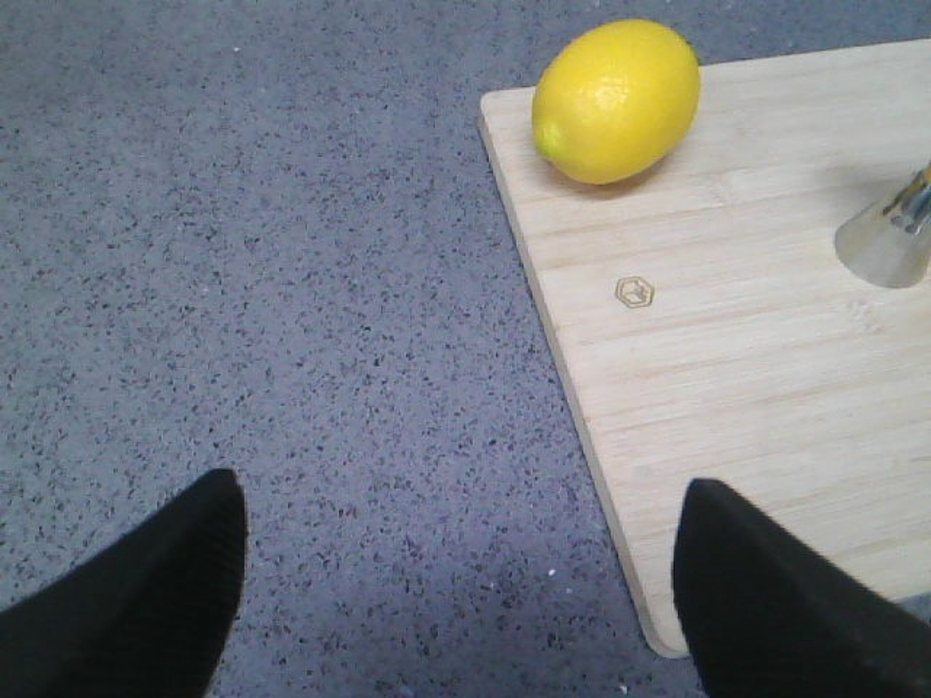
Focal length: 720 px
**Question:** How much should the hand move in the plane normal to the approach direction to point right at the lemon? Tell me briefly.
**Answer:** That's 6.6 centimetres to the right and 5.2 centimetres up.

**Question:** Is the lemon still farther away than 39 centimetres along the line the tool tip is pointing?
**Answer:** No.

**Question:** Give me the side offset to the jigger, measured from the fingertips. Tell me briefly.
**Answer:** For the jigger: 18.3 centimetres to the right.

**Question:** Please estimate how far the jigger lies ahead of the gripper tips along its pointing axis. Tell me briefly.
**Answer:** It's 20.4 centimetres.

